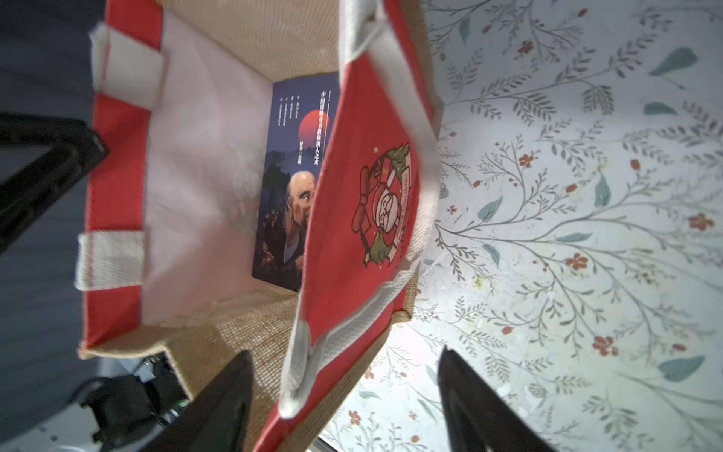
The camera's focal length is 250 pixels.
**Question:** Give the along-axis distance from the fingertip plane to the bag at pixel (171, 250). Report lengths in metres.
**Answer:** 0.135 m.

**Question:** Give the along-axis distance from the fingertip plane to the book at pixel (305, 104). Report lengths in metres.
**Answer:** 0.233 m.

**Question:** Operator question: how far should I jog the arm left/right and up/down to center on the book at pixel (305, 104) (metres)?
**Answer:** Left by 0.052 m, up by 0.072 m.

